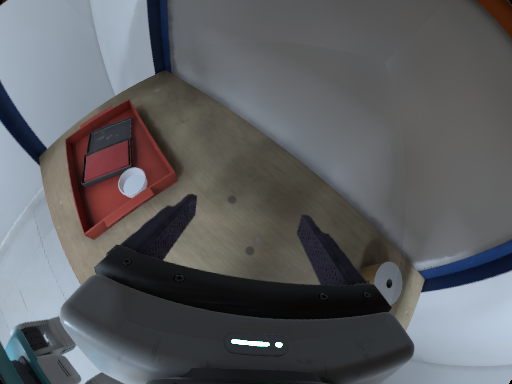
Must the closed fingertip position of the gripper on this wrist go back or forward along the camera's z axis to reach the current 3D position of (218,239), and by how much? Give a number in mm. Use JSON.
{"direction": "forward", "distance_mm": 63}

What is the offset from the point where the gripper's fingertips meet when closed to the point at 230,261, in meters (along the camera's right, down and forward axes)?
(-0.028, 0.073, 0.051)

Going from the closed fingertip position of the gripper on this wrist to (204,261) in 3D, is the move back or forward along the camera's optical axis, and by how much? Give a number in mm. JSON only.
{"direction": "forward", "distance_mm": 45}

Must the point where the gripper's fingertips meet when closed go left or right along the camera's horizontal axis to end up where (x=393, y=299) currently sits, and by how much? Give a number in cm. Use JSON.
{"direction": "right", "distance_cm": 22.5}

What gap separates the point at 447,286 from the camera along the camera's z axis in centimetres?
21.2

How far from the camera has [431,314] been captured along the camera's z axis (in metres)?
0.333

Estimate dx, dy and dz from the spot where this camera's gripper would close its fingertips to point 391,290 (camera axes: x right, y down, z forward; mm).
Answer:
(221, 129, 13)

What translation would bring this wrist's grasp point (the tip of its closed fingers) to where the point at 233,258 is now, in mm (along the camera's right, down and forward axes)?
(-24, 70, 54)

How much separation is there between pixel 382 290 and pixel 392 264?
0.049 m

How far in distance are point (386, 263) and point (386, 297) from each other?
0.055m

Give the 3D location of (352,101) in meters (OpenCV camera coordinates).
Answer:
(0.133, -0.125, 0.221)

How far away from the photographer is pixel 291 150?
372 millimetres

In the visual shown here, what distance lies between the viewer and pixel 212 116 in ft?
1.239

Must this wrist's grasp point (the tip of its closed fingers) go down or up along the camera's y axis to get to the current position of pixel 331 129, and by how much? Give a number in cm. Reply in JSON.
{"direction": "up", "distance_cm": 12.5}

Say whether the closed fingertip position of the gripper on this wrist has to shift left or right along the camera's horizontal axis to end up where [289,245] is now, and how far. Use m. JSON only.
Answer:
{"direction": "right", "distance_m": 0.060}

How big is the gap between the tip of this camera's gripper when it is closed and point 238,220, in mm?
85

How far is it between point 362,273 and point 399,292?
0.254ft

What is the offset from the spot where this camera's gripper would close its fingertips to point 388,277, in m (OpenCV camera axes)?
(0.216, 0.109, 0.022)

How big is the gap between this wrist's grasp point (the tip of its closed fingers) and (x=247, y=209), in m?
0.092

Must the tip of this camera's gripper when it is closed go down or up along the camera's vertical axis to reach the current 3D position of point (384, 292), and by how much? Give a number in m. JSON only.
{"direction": "down", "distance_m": 0.127}
